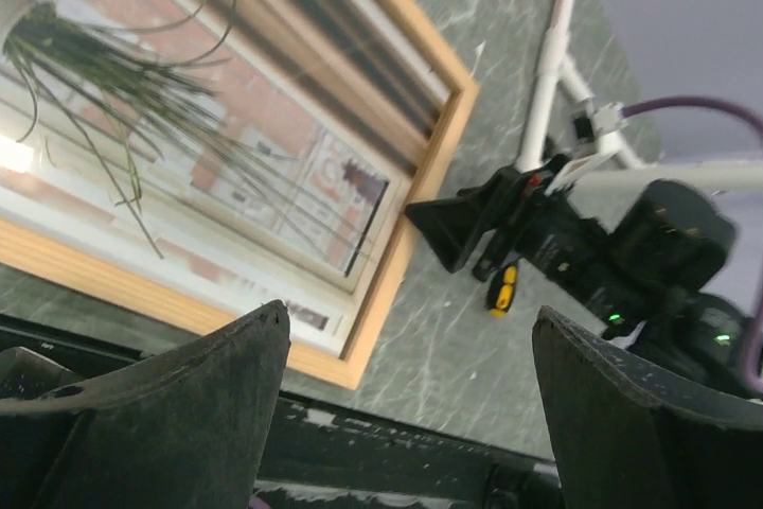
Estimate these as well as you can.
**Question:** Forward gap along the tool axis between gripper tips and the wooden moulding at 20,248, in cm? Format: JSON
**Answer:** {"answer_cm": 8.0}

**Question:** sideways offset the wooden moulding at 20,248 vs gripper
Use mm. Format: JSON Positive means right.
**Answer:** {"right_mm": -223}

